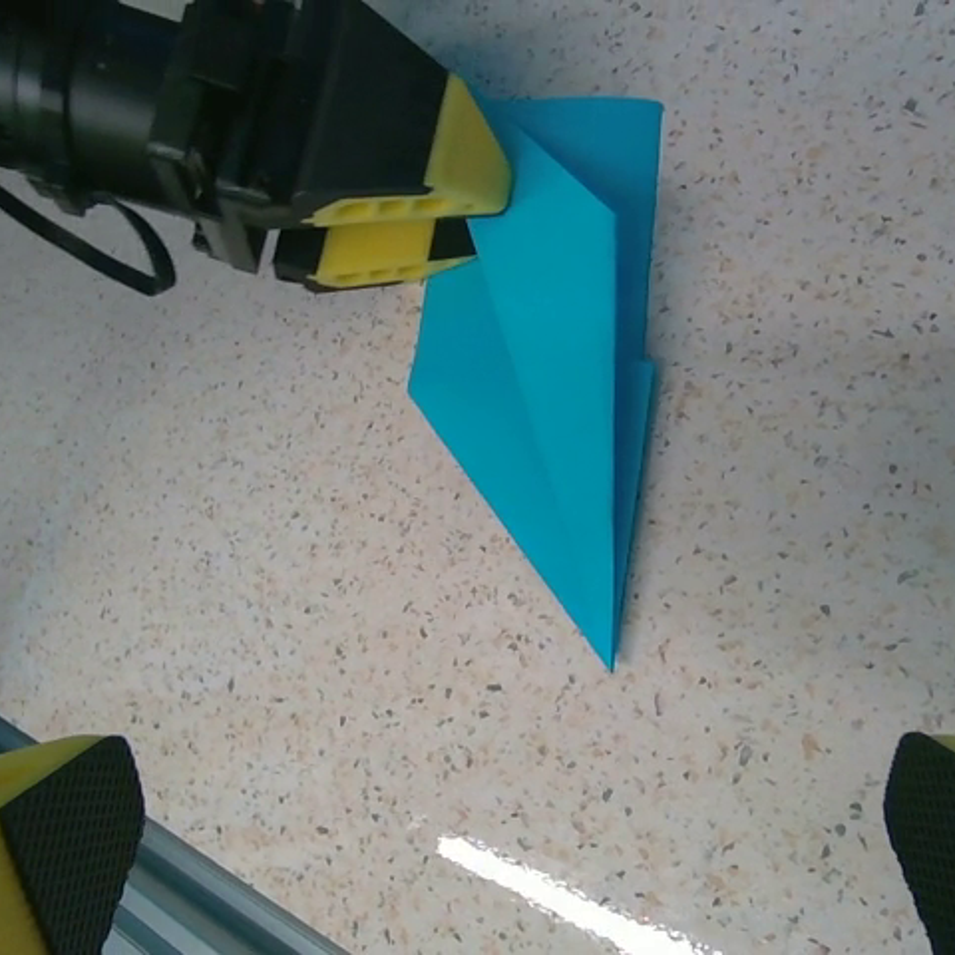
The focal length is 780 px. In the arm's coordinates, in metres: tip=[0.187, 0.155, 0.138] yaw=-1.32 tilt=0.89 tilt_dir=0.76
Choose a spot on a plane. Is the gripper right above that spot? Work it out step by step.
Plane: at (552, 379)
Going straight down, the gripper lands at: (779, 741)
Error right in the picture ≈ -0.053 m
Error up in the picture ≈ 0.108 m
Picture right, in the arm's axes = (cos(yaw), sin(yaw)) = (cos(-1.32), sin(-1.32)) = (0.248, -0.969)
Picture up, in the arm's axes = (-sin(yaw), cos(yaw)) = (0.969, 0.248)
Move = error right * picture right + error up * picture up = -0.053 * (0.248, -0.969) + 0.108 * (0.969, 0.248) = (0.092, 0.078) m
Goal = tip + move = (0.187, 0.155) + (0.092, 0.078) = (0.279, 0.233) m
Length of the move = sqrt(0.092^2 + 0.078^2) = 0.121 m
Lined up (within 0.02 m)? 0.121 >= 0.02, so no
